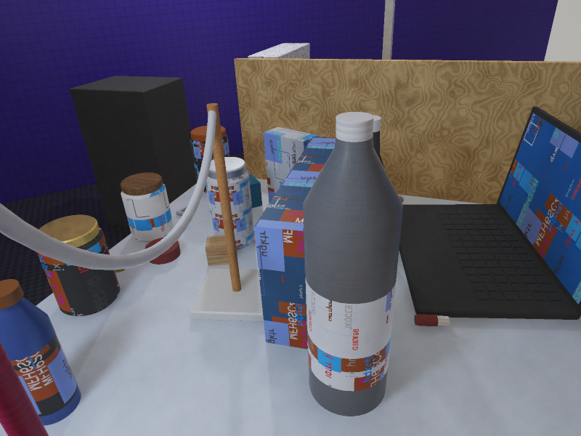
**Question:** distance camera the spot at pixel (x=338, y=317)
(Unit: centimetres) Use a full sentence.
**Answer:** The camera sees the spot at pixel (x=338, y=317) at a depth of 38.8 cm.

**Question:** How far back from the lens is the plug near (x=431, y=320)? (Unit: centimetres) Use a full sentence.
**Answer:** The plug near (x=431, y=320) appears at a camera distance of 55.5 cm.

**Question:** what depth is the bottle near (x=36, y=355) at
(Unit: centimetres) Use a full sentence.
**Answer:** The picture puts the bottle near (x=36, y=355) at a depth of 42.0 cm.

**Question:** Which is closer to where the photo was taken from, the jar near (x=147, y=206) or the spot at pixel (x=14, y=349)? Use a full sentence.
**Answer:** For the jar near (x=147, y=206) versus the spot at pixel (x=14, y=349), closer to the camera is the spot at pixel (x=14, y=349).

